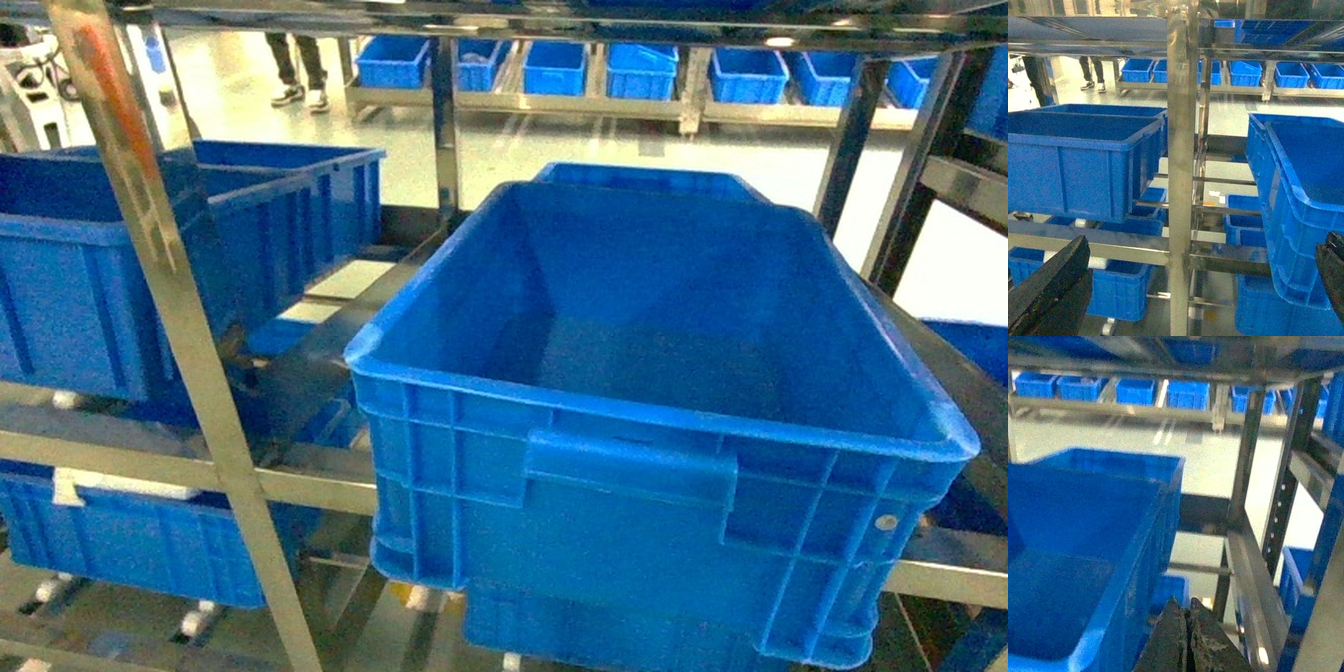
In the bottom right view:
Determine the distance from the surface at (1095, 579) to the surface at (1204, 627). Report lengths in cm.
roughly 59.0 cm
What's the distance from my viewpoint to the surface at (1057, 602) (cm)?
roughly 58.2 cm
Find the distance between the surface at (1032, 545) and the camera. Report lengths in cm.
roughly 71.0 cm
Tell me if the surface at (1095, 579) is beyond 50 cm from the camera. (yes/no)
yes
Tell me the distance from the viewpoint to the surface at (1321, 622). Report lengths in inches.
roughly 12.5 in
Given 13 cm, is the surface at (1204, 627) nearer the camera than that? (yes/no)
yes
